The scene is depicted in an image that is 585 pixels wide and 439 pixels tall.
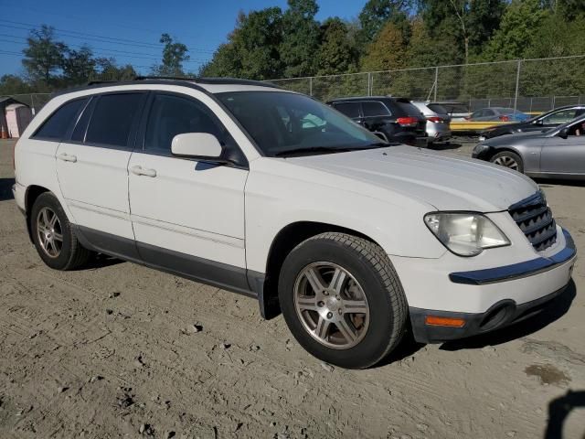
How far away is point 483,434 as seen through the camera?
2.46m

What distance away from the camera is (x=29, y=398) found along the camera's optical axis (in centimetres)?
281

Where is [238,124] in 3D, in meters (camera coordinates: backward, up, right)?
(-3.45, 0.65, -0.37)

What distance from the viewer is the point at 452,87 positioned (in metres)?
23.5

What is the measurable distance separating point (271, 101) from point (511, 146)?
672 centimetres

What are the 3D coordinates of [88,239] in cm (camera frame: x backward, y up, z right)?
(-441, -17, -179)

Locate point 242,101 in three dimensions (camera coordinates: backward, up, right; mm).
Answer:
(-3783, 888, -374)

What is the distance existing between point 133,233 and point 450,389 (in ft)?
8.36

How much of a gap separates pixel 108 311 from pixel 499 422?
2.90m

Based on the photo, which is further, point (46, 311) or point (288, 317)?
point (46, 311)

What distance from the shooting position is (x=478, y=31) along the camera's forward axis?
55.9 m

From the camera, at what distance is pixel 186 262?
12.0 ft

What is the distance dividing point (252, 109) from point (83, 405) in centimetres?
225

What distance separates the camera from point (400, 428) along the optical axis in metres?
2.53

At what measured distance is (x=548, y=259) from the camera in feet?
9.59

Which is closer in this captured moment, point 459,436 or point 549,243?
point 459,436

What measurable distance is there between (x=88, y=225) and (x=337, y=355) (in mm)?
2540

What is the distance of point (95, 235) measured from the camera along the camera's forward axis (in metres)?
4.30

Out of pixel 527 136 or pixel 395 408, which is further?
pixel 527 136

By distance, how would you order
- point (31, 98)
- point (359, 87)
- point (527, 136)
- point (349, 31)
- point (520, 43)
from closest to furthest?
1. point (527, 136)
2. point (359, 87)
3. point (31, 98)
4. point (520, 43)
5. point (349, 31)

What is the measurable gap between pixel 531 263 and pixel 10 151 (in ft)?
69.2

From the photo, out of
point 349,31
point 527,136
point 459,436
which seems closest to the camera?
point 459,436

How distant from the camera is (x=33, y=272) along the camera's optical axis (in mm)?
4918
